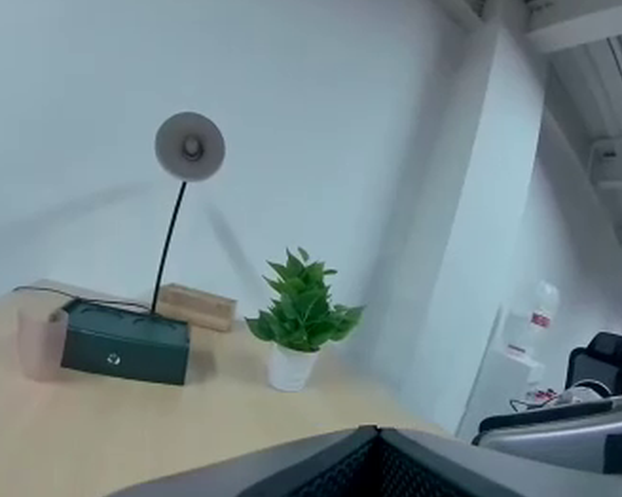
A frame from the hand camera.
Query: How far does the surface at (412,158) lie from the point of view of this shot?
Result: 1.38m or so.
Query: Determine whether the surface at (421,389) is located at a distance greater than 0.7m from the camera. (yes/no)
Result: yes
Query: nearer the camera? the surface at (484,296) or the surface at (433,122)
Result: Closer: the surface at (484,296)
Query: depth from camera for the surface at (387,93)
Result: 1.33m or so.
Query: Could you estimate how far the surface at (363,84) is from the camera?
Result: Looks like 1.28m.
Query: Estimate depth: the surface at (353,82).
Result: Maybe 1.26m.
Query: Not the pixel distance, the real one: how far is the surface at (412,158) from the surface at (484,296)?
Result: It comes to 0.79m.
